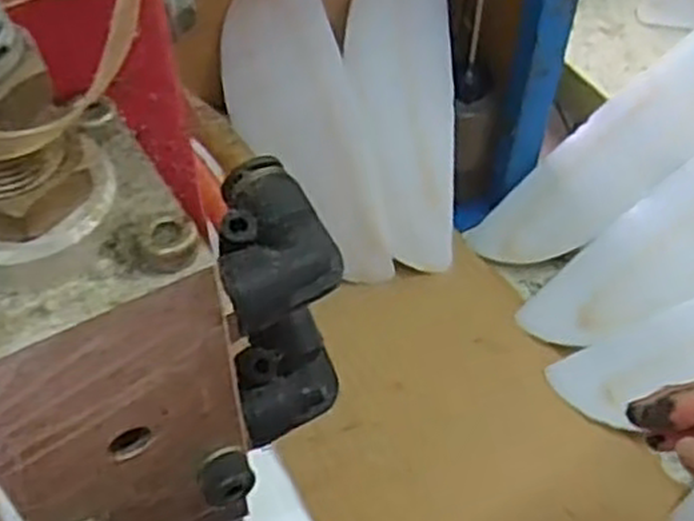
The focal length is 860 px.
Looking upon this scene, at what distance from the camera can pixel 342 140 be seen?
1.681 ft

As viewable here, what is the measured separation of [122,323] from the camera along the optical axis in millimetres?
101

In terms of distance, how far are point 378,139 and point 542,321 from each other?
156mm

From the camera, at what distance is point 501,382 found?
52.8 cm

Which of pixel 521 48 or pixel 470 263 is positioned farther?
pixel 470 263

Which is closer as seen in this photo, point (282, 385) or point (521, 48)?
point (282, 385)

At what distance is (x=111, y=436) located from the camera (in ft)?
0.382

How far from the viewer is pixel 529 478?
1.610ft

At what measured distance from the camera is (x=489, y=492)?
486mm

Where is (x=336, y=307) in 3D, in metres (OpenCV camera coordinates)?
(-0.007, 0.030, 0.550)

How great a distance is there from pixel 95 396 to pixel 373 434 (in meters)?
0.412

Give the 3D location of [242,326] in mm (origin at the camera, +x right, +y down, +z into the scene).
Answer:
(-16, 10, 133)

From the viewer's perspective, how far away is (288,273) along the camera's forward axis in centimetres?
13.6

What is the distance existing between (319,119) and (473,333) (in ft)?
0.553

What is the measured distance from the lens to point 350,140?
0.513m

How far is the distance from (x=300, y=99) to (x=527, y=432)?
23.6 cm

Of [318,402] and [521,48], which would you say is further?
[521,48]

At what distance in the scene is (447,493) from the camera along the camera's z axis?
19.08 inches

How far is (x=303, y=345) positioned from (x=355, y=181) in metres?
0.370

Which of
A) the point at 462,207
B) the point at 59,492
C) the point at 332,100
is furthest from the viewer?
the point at 462,207

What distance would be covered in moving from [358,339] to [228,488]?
41.0 cm

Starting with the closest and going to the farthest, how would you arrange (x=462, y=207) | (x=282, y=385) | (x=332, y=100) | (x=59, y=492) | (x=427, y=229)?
(x=59, y=492) < (x=282, y=385) < (x=332, y=100) < (x=427, y=229) < (x=462, y=207)

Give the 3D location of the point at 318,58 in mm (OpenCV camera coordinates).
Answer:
(-16, -112, 477)
